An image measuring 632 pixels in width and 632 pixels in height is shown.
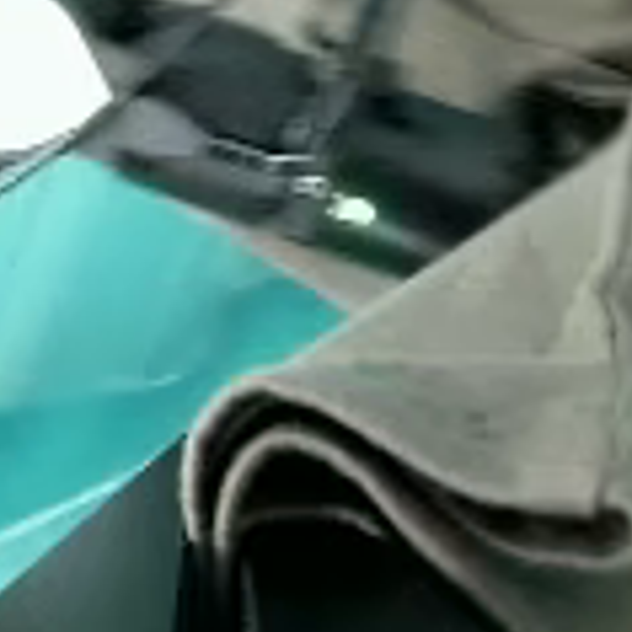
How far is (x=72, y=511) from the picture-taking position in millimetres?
613

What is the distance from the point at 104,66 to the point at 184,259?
209 mm

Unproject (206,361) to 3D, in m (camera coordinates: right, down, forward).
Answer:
(-0.050, 0.021, 0.555)

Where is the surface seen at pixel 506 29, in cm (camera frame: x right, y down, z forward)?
(6.9, -10.5, 46.0)

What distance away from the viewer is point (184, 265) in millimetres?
559

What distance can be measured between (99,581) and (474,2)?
384mm

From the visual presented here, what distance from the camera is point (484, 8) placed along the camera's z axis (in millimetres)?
464

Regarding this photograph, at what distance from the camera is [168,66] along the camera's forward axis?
36.7 centimetres

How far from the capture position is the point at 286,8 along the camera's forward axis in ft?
1.644

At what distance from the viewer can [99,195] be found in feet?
1.928

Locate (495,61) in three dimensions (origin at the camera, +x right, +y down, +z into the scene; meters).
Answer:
(0.065, -0.093, 0.456)

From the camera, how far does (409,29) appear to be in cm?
47.2

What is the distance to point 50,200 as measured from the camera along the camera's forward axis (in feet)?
1.991

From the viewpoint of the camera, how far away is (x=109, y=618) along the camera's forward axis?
0.364ft
